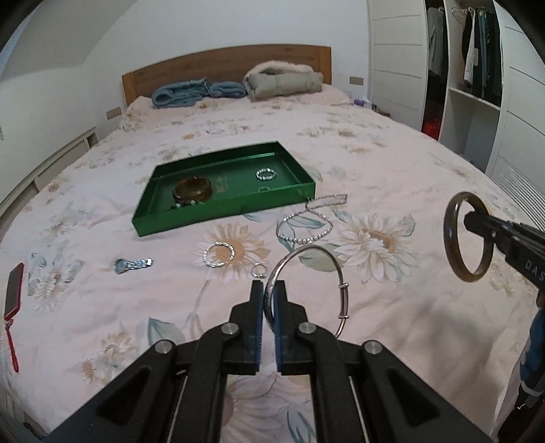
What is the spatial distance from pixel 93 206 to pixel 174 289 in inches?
15.36

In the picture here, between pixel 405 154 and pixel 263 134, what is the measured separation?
1.450 ft

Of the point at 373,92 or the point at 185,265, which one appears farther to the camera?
the point at 373,92

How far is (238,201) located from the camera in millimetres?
314

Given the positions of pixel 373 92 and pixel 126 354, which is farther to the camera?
pixel 373 92

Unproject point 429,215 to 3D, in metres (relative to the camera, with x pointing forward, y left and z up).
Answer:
(0.307, -0.277, 0.014)

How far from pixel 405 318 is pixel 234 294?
19.1 centimetres

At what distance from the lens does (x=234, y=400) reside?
0.431ft

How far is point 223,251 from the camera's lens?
269 millimetres

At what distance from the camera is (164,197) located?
390mm

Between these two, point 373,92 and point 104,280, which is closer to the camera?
point 104,280

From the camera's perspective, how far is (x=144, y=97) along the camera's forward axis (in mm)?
1277

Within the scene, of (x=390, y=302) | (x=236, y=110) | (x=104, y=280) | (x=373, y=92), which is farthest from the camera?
(x=373, y=92)

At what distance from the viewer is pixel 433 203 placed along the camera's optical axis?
0.332 metres

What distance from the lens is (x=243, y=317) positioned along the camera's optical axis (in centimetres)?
8.4

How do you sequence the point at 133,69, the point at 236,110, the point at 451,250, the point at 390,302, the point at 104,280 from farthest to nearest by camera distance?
the point at 133,69
the point at 236,110
the point at 104,280
the point at 390,302
the point at 451,250

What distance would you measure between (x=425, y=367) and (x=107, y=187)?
0.739 m

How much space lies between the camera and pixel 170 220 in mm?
301

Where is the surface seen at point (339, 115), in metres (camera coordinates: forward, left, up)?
(0.894, -0.315, 0.500)

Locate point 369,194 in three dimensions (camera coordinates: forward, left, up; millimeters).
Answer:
(359, -174, 50)

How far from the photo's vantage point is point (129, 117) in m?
1.151

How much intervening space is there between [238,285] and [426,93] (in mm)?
1872

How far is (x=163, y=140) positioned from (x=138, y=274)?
689 mm
